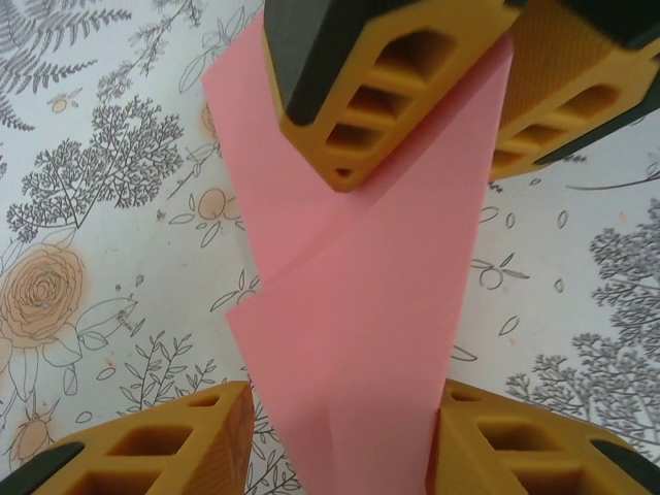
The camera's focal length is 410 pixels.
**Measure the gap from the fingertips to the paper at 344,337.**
1.7 cm

